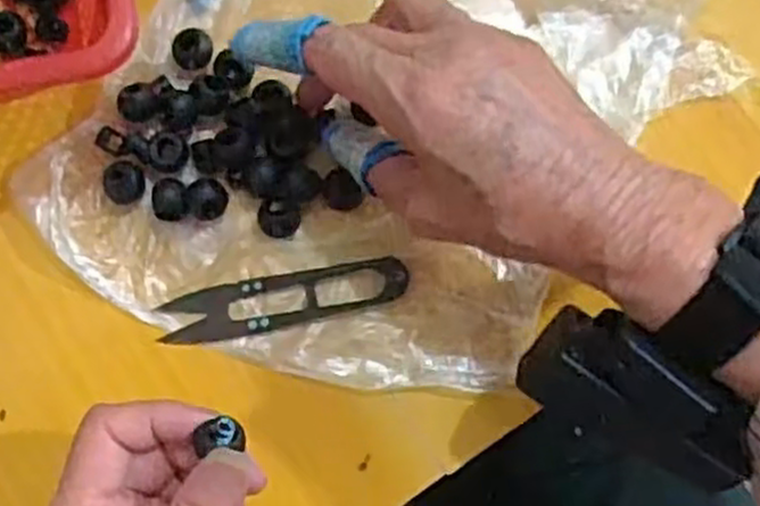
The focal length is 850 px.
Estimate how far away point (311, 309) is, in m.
0.348
